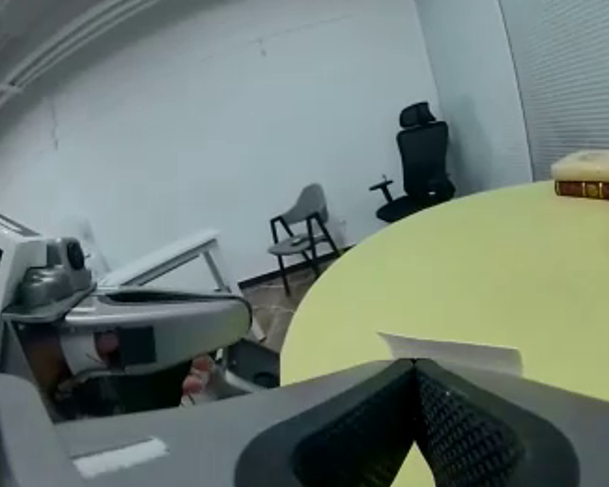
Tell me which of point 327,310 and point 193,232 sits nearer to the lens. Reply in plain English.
Closer: point 327,310
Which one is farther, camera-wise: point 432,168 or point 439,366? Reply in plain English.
It's point 432,168.
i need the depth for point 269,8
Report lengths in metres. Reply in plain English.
Roughly 2.23 metres.
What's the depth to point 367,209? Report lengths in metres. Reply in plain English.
It's roughly 2.61 metres from the lens.
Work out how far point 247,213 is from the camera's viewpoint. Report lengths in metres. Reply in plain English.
It's roughly 2.79 metres from the lens.
